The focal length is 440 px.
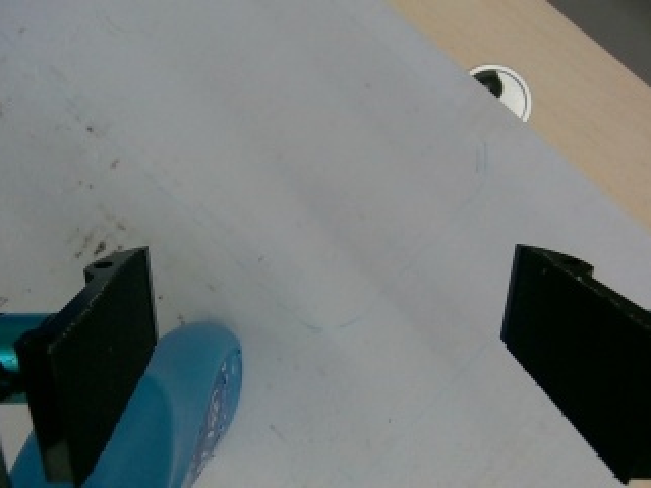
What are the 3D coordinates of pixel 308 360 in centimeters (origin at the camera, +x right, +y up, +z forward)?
(-1.2, -7.8, 29.6)

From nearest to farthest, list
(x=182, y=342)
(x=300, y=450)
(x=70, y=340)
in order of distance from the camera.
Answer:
(x=70, y=340), (x=182, y=342), (x=300, y=450)

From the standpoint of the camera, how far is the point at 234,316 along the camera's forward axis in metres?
0.30

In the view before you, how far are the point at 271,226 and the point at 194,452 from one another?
154mm

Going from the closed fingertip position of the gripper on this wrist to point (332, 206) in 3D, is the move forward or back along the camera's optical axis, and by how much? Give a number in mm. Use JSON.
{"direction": "forward", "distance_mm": 191}

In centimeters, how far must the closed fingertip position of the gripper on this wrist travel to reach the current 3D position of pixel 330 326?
19.1

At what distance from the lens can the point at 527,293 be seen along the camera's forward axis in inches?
3.91

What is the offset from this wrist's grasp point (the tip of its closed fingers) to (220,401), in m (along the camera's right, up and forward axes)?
(-0.055, -0.080, 0.124)

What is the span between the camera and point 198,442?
19.4 cm

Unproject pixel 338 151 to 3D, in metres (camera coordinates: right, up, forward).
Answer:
(0.008, 0.064, 0.307)

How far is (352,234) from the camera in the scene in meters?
0.30

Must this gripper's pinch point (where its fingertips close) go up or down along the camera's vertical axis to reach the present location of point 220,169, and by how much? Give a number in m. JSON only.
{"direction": "up", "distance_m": 0.058}

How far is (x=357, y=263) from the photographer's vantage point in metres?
0.30

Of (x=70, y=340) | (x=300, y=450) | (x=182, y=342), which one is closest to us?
(x=70, y=340)

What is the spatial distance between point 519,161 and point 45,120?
1.096ft

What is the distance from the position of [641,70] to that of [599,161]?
0.08 m

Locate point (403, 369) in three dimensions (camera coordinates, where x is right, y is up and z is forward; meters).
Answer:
(0.051, -0.082, 0.298)

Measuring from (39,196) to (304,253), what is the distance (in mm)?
193

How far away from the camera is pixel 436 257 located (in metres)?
0.30

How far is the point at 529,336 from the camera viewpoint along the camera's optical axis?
0.10 meters

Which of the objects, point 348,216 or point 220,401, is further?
point 348,216

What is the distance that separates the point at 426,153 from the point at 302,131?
8.6 centimetres

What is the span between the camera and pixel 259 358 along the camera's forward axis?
29.4 centimetres

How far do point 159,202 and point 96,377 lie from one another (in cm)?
24.6

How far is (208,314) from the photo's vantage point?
29.5cm

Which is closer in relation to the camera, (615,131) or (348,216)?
(348,216)
